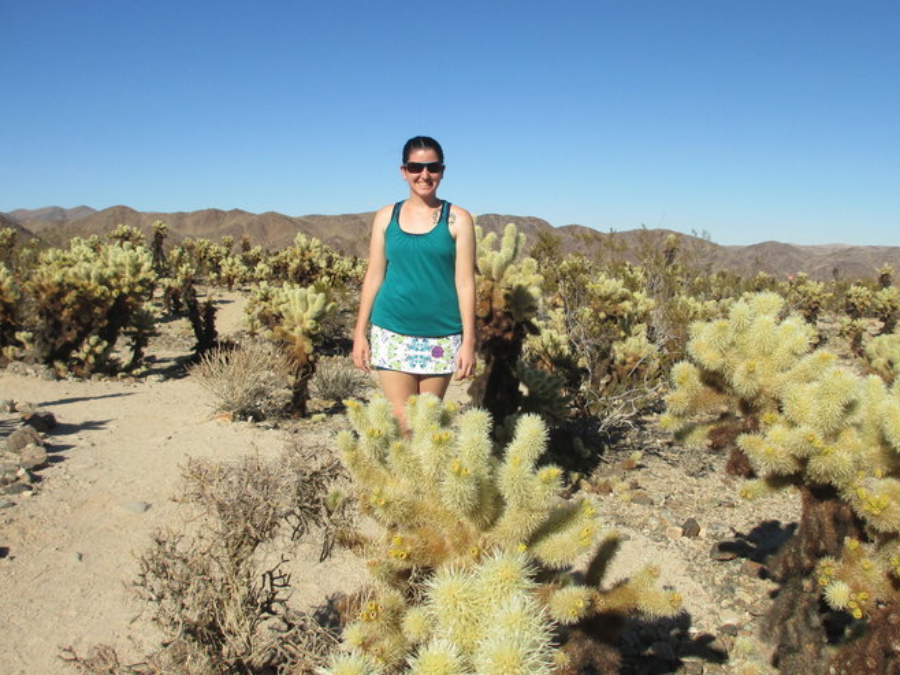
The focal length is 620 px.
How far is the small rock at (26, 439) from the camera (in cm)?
498.8
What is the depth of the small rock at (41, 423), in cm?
568.9
